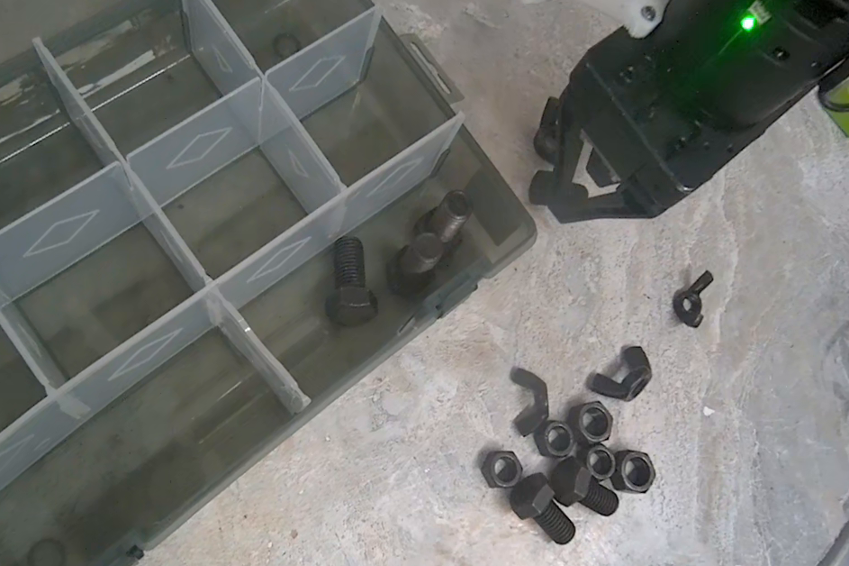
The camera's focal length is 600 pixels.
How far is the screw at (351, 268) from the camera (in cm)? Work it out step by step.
True size ≈ 4.4 cm
Edges: (351, 236), (351, 326)
Size in the image = 326 - 236 = 90 px
Depth = focal length × true size / size in the image = 600 × 4.4 / 90 = 29.3 cm
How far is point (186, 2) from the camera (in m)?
0.29
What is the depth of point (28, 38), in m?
0.32
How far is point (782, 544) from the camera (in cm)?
34.6
